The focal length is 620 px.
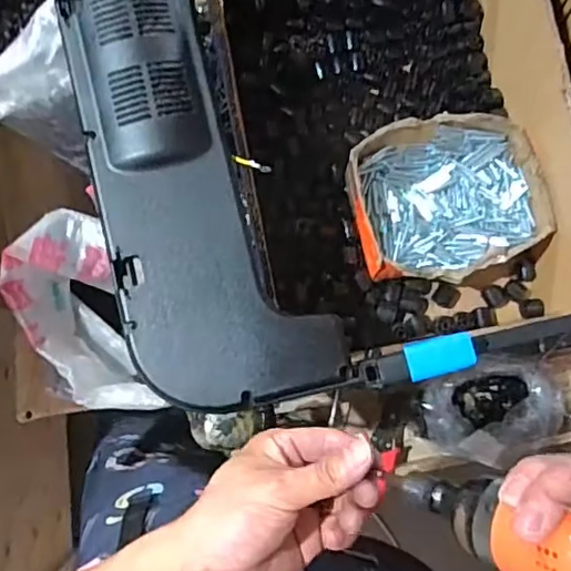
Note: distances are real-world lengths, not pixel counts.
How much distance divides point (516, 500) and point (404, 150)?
495 millimetres

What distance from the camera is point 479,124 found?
0.661 metres

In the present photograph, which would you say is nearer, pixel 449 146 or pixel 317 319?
pixel 317 319

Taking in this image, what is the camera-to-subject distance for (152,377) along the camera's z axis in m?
0.492

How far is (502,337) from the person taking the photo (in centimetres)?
51.7

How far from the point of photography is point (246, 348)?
496 mm

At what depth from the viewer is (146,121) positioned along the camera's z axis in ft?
1.689

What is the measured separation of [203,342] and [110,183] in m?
0.150

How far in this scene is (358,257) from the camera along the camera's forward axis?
0.673m

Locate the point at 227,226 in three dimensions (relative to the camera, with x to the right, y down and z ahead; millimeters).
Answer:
(-47, -48, 509)

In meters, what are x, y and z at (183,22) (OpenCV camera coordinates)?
(-0.086, -0.222, 0.529)

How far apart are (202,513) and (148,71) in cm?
34.9

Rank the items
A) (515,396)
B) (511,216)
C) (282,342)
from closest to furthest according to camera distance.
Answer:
(282,342)
(511,216)
(515,396)

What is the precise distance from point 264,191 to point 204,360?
0.841 ft

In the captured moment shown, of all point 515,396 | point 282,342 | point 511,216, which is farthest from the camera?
point 515,396

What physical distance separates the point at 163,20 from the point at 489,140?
36.5cm

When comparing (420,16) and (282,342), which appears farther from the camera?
(420,16)

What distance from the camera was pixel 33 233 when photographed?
2.213ft

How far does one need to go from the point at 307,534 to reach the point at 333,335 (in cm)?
16.4

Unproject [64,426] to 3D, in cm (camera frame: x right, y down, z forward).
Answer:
(-43.5, 27.8, 124.9)

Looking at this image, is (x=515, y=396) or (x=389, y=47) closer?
(x=389, y=47)

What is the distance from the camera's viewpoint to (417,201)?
2.253 ft

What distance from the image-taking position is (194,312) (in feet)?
1.648
